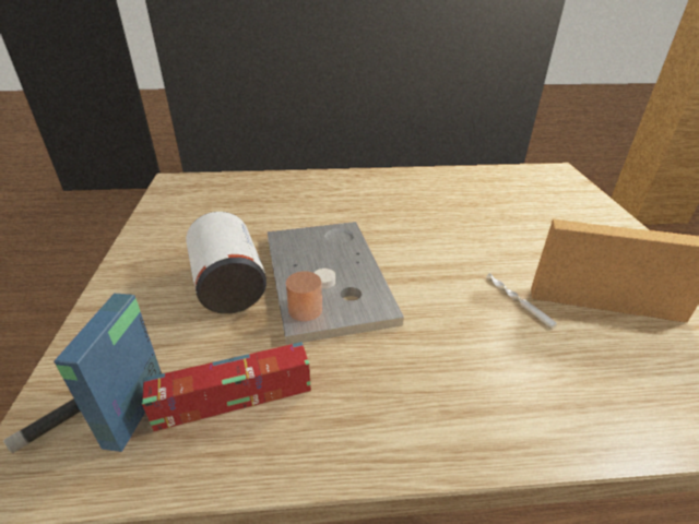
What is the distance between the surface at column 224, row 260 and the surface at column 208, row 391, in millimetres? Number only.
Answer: 137
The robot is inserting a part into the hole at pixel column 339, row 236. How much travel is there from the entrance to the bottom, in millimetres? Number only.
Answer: 4
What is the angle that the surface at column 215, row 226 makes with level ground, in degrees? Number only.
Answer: 3
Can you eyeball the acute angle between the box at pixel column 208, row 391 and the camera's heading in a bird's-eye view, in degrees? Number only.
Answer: 71
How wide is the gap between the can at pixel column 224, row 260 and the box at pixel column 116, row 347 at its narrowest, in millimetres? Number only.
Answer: 81
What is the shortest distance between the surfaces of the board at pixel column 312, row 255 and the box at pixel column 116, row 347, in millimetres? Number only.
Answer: 118
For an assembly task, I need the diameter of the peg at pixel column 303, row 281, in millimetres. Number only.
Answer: 37
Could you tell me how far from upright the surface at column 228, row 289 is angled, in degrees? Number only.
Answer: 0
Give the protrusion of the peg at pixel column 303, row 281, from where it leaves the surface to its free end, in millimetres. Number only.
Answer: 38
